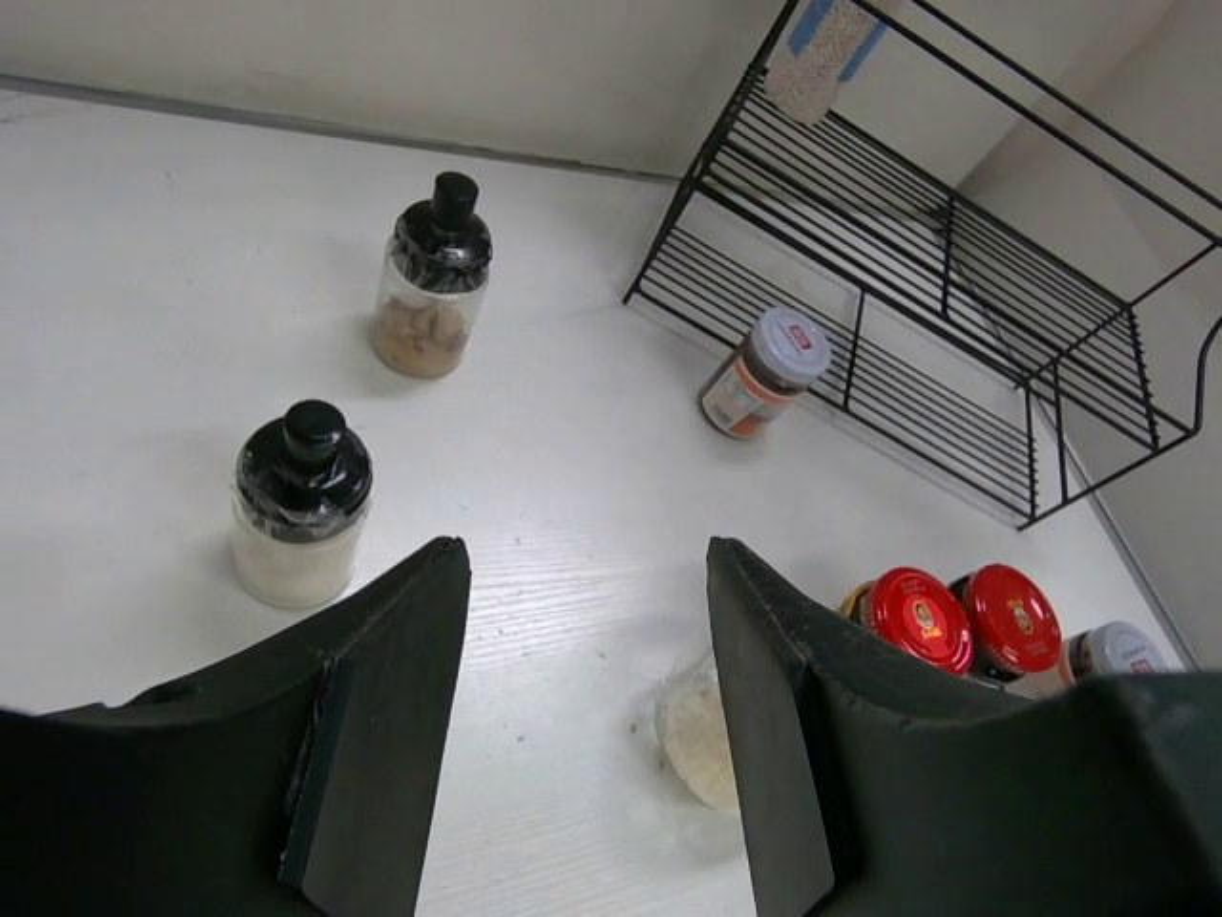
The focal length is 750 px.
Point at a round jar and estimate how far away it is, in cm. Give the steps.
Position in the image: (783, 354)
Endpoints: (712, 424), (812, 324)
Span in the image = √((812 − 712)² + (424 − 324)²) = 141 px
Real span ≈ 10.7 cm
Depth = focal length × real span ÷ span in the image = 750 × 10.7 ÷ 141 = 56.9 cm
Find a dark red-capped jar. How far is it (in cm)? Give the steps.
Position in the image: (905, 606)
Endpoints: (866, 584), (972, 644)
Span in the image = √((972 − 866)² + (644 − 584)²) = 122 px
Real span ≈ 6.6 cm
Depth = focal length × real span ÷ span in the image = 750 × 6.6 ÷ 122 = 40.6 cm
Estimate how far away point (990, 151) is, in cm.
90.2
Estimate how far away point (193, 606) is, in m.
0.386
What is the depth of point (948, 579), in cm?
61.9
